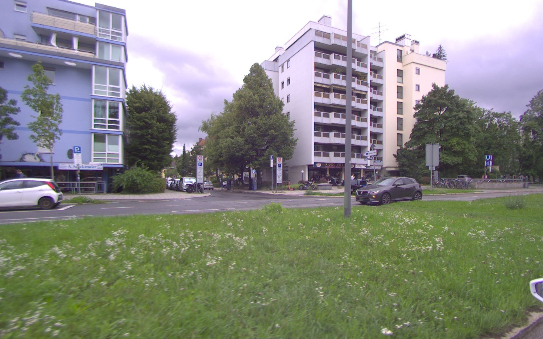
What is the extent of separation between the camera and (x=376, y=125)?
162ft

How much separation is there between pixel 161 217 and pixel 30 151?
71.9 feet

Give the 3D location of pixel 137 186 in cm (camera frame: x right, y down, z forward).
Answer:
(-1184, 126, 2425)

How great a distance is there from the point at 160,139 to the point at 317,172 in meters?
27.3

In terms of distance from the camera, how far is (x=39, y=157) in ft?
72.1

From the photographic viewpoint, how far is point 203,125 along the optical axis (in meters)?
63.7

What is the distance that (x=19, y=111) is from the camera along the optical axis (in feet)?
73.2

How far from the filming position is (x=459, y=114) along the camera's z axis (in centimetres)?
3989

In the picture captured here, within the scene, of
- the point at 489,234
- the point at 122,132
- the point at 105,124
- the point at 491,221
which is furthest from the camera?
the point at 122,132

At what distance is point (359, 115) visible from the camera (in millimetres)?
44215

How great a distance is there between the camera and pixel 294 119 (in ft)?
145

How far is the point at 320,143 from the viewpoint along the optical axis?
42.8 metres

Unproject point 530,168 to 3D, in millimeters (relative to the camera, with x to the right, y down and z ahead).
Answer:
(58716, -662, 63623)

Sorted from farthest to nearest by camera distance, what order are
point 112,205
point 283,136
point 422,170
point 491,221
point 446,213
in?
point 422,170 → point 283,136 → point 112,205 → point 446,213 → point 491,221

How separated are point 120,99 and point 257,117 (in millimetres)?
16692

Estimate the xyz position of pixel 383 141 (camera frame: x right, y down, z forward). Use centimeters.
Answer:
(1969, -524, 4974)

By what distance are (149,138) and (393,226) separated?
81.6 feet

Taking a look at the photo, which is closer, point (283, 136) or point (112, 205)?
point (112, 205)

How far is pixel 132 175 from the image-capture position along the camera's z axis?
74.9ft

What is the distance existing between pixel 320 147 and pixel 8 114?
115ft

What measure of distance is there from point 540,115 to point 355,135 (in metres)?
33.2

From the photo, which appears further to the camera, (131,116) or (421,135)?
(421,135)

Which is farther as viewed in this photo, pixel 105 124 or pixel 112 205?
pixel 105 124
